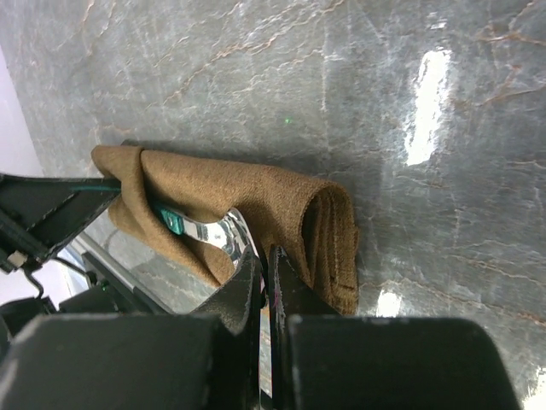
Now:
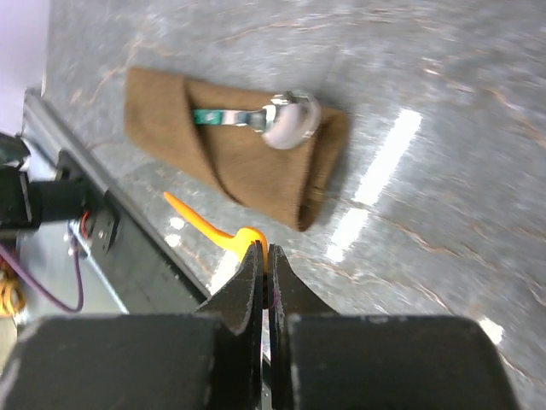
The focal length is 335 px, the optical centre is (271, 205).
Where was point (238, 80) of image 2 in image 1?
[207, 141]
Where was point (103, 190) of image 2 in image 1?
[131, 288]
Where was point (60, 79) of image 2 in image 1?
hidden
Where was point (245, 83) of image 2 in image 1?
[216, 142]
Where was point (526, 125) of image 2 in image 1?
out of view
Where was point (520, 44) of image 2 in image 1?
out of view
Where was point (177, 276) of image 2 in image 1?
hidden
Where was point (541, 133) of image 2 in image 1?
out of view
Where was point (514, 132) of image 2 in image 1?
out of view
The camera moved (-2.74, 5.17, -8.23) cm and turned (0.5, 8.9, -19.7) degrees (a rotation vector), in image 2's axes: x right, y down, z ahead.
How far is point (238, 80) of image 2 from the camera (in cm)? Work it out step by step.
Match in image 1: (207, 141)
Lens distortion: small
With the camera's turn undone = (207, 141) rotated by (-0.5, -8.9, 19.7) degrees = (178, 114)
Shift in x = 178 - 238 = -60 px
Pixels from centre = 178 - 271 = -93 px
Depth = (focal length × move right - pixels from centre × move ahead) / shift = (335 × (-2.74) - (-93) × (-8.23)) / (-60) = (-917.9 - 765.39) / (-60) = -1683.29 / (-60) = 28.1 cm
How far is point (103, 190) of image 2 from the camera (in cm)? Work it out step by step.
Match in image 1: (131, 288)
Lens distortion: small
With the camera's turn undone = (131, 288) rotated by (-0.5, -8.9, 19.7) degrees = (43, 232)
Shift in x = 43 - 103 = -60 px
Pixels from centre = 43 - 271 = -228 px
Depth = (focal length × move right - pixels from centre × move ahead) / shift = (335 × (-2.74) - (-228) × (-8.23)) / (-60) = (-917.9 - 1876.44) / (-60) = -2794.34 / (-60) = 46.6 cm
